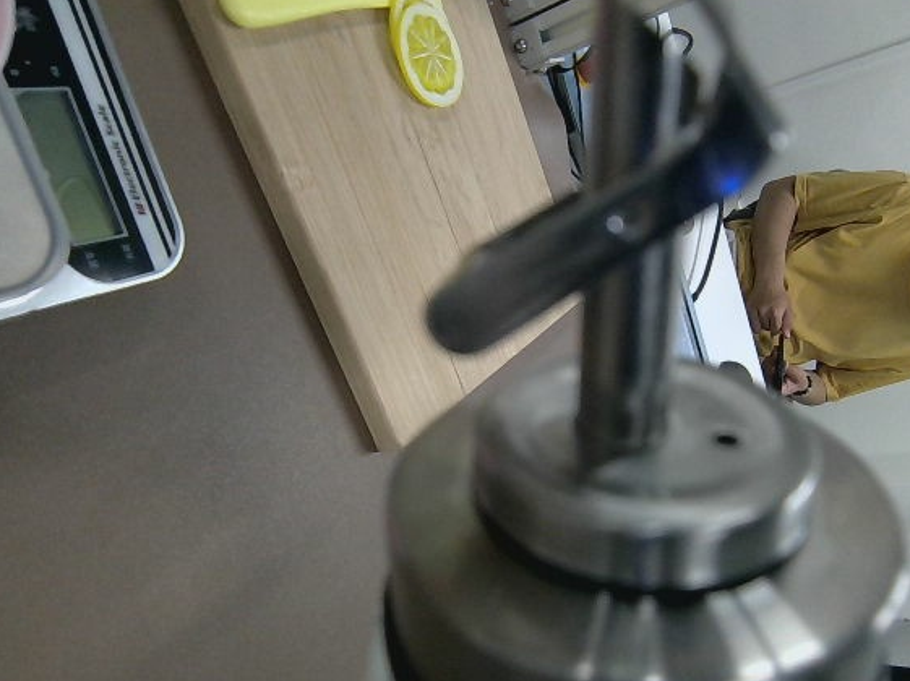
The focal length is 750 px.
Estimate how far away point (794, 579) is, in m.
0.131
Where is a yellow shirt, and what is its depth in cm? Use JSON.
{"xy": [871, 231], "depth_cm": 163.6}
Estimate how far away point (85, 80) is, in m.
0.270
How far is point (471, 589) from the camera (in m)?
0.128
